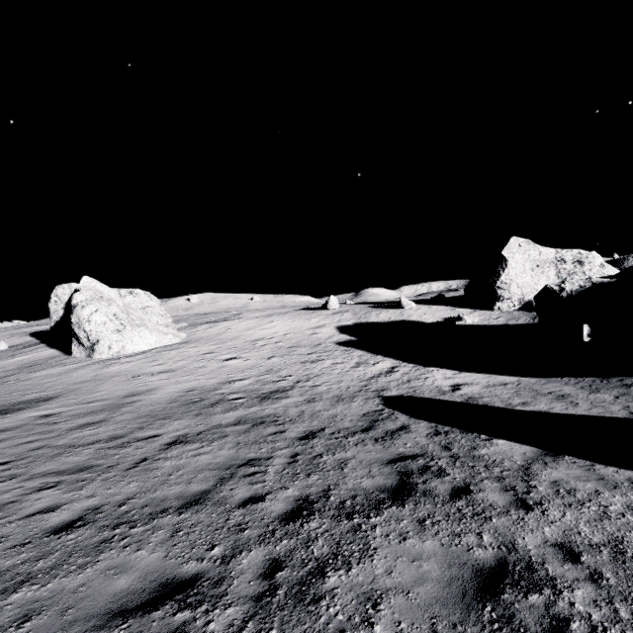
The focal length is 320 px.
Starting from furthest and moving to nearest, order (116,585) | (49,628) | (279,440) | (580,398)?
1. (580,398)
2. (279,440)
3. (116,585)
4. (49,628)

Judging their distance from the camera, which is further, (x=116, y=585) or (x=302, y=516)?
(x=302, y=516)

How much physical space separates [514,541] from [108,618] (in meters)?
5.48

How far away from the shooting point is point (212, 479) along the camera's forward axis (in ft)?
24.0

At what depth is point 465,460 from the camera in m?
7.78

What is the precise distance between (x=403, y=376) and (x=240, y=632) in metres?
15.9

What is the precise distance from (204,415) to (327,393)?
5.72 metres

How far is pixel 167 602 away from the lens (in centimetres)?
388

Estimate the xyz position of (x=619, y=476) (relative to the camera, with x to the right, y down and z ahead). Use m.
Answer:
(6.33, 3.34, 6.61)

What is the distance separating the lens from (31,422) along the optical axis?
12484mm

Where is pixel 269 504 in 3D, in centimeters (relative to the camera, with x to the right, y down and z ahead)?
(-90, 363, 609)

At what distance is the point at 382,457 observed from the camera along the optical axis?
818 cm

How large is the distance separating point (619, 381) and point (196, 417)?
1818cm

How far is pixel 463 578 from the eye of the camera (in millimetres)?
4055

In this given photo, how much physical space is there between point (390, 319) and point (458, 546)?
30.2 m

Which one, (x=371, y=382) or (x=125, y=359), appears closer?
(x=371, y=382)

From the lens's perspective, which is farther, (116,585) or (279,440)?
(279,440)

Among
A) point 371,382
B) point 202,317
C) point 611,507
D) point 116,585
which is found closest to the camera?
point 116,585

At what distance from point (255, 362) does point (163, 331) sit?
1474cm

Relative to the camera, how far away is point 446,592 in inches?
151

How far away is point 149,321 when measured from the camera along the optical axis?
110ft

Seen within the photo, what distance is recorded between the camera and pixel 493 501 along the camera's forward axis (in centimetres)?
585

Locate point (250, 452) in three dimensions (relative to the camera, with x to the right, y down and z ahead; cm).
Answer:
(-183, 378, 880)
